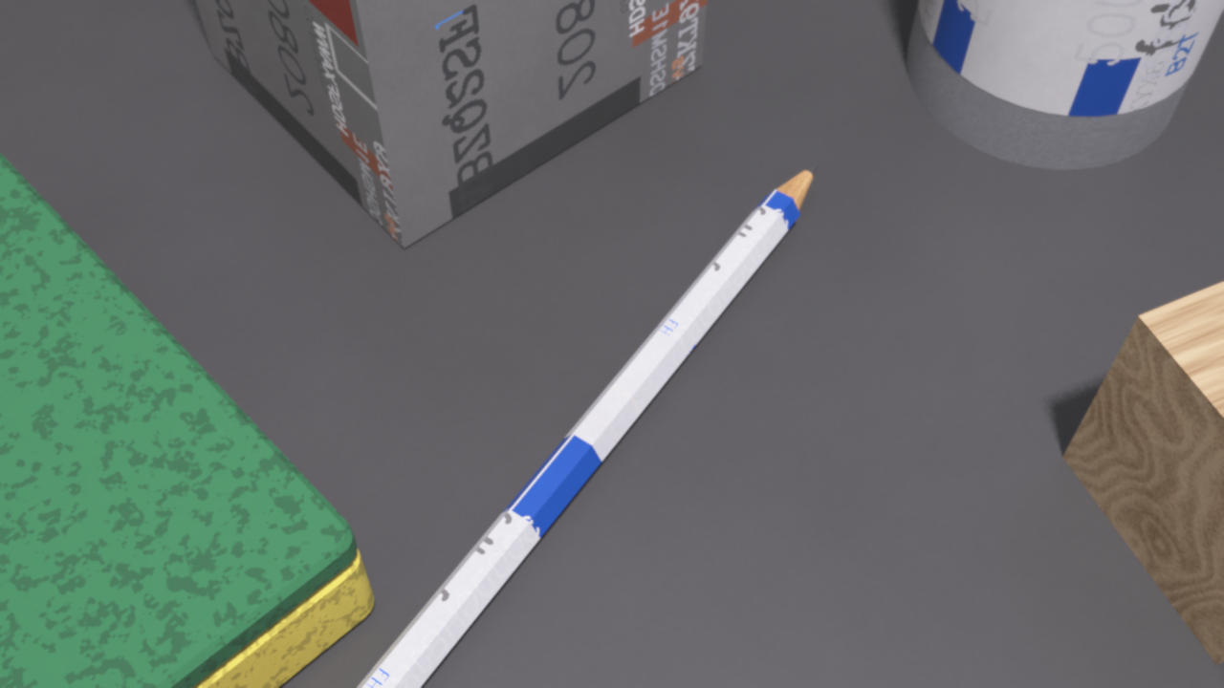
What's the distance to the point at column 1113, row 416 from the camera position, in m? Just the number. 0.214
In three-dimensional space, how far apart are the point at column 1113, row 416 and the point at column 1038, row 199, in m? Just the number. 0.066
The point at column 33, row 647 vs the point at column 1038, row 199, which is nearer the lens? point at column 33, row 647
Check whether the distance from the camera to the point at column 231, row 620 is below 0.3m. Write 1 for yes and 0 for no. 1
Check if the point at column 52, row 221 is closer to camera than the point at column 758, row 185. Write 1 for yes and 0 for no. 1
